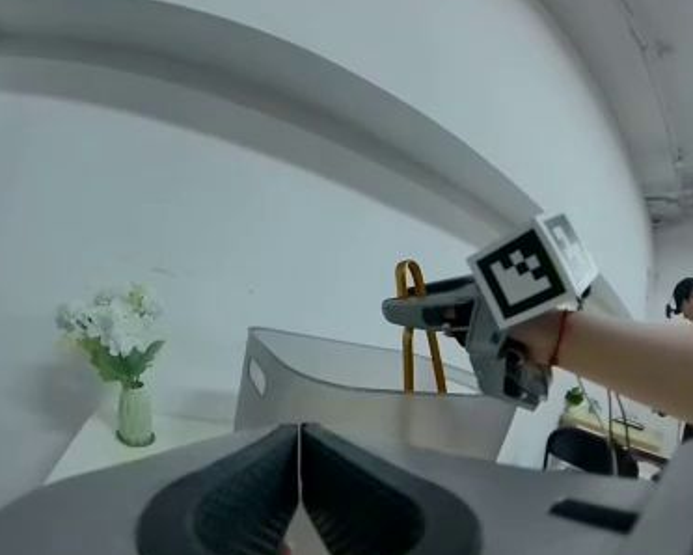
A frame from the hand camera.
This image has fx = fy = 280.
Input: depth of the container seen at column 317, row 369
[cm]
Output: About 45.3 cm.
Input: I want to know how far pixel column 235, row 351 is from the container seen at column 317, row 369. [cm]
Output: About 18.8 cm.
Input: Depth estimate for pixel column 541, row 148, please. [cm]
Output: About 85.0 cm.
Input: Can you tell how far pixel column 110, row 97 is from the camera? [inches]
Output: About 15.0 in.
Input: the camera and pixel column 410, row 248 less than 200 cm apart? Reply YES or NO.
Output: YES.
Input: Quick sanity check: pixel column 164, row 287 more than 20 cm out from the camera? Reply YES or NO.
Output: YES.
